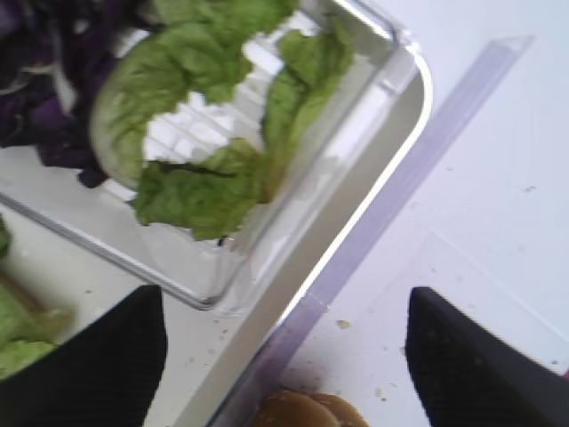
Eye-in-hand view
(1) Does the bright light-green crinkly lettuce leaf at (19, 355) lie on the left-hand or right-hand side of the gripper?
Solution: left
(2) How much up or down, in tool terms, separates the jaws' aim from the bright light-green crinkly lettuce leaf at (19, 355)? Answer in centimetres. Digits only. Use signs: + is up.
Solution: -6.2
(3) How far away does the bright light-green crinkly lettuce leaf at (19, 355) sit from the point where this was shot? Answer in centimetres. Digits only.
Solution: 19.5
